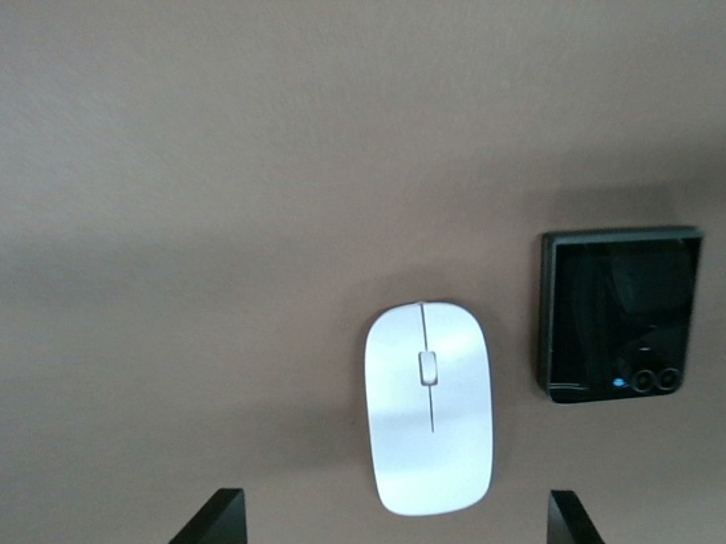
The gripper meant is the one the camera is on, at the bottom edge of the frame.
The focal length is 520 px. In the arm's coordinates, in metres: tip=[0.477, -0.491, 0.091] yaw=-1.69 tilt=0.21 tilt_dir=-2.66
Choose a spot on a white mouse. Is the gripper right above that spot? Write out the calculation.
White mouse: at (429, 404)
Spot straight below the gripper: (386, 418)
Gap right in the image ≈ 0.019 m
Gap up in the image ≈ 0.006 m
Image right, in the arm's axes = (cos(yaw), sin(yaw)) = (cos(-1.69), sin(-1.69)) = (-0.119, -0.993)
Image up, in the arm's axes = (-sin(yaw), cos(yaw)) = (0.993, -0.119)
Move = gap right * image right + gap up * image up = 0.019 * (-0.119, -0.993) + 0.006 * (0.993, -0.119) = (0.004, -0.020) m
New position = tip + move = (0.477, -0.491) + (0.004, -0.020) = (0.481, -0.511) m
Distance to move = sqrt(0.004^2 + (-0.020)^2) = 0.02040 m
Lined up (within 0.02 m)? 0.02040 >= 0.02, so no
